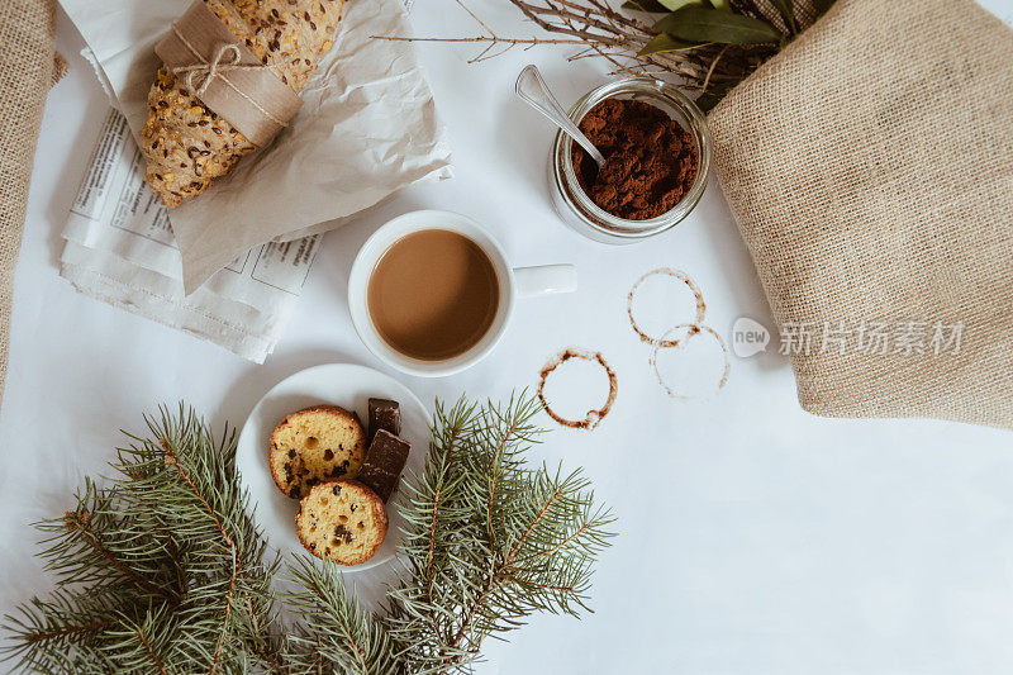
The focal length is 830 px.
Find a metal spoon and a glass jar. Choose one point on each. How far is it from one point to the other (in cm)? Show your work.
Metal spoon: at (552, 108), depth ≈ 45.8 cm
Glass jar: at (584, 204), depth ≈ 47.0 cm
Difference in the image plane ≈ 5.4 cm
Depth difference = 47.0 - 45.8 = 1.2 cm
Straight-line distance = √(difference in the image plane² + depth difference²) = √(5.4² + 1.2²) = 5.5 cm
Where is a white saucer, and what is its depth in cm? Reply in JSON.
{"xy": [309, 394], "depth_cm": 48.3}
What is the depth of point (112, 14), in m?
0.468
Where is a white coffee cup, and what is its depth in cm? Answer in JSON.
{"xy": [503, 274], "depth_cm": 47.4}
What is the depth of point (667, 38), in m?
0.476
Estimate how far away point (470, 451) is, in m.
0.455
